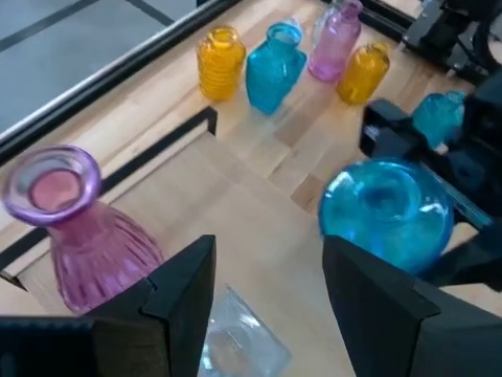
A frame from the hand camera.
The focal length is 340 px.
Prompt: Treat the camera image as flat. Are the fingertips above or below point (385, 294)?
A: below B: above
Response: B: above

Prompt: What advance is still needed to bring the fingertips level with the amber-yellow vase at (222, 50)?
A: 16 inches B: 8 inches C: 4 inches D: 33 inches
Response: A: 16 inches

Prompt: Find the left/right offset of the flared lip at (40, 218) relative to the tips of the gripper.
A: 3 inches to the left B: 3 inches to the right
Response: A: 3 inches to the left

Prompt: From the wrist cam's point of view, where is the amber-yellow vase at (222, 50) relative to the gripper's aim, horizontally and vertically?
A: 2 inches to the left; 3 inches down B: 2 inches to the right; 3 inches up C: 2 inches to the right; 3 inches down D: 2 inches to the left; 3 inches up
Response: D: 2 inches to the left; 3 inches up

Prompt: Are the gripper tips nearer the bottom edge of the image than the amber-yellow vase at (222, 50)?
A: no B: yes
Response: B: yes

